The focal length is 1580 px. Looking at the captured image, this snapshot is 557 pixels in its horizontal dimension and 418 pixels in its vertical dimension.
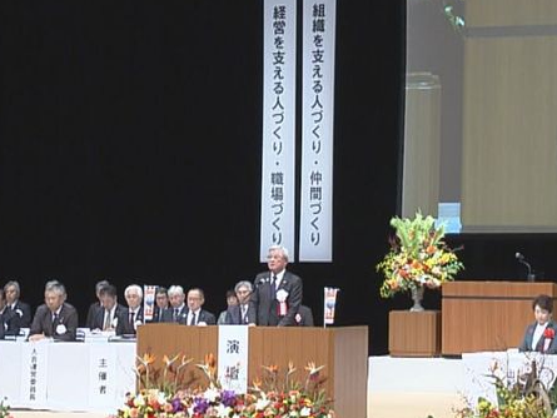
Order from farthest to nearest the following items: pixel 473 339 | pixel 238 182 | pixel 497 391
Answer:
pixel 238 182 → pixel 473 339 → pixel 497 391

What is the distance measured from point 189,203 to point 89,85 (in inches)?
63.1

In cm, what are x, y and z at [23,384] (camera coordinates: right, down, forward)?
(-191, 132, 1207)

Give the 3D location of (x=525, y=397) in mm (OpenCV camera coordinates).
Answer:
(1324, 1013, 8448)

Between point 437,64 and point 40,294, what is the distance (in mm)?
4725

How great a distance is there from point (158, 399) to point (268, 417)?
84 cm

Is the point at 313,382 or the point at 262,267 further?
the point at 262,267

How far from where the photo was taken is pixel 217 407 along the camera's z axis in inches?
402

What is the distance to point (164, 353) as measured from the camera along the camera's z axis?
35.1 feet

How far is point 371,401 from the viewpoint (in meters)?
13.0

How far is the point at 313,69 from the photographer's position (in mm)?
15507

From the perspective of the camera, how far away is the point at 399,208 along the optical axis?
15619 mm

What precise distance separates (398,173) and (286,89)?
4.57 feet

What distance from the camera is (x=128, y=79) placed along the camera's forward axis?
658 inches

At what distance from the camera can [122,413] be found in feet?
34.3

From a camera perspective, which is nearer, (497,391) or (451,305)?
(497,391)

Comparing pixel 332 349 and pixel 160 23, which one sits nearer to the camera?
pixel 332 349

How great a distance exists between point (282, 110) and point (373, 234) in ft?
5.05

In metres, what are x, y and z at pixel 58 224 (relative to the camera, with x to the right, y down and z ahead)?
(-2.26, 0.16, 16.49)

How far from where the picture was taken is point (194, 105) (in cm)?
1674

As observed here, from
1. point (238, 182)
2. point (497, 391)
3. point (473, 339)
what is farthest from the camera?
point (238, 182)

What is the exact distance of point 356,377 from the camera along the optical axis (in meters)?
10.5

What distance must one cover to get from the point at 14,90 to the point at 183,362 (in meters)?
6.46
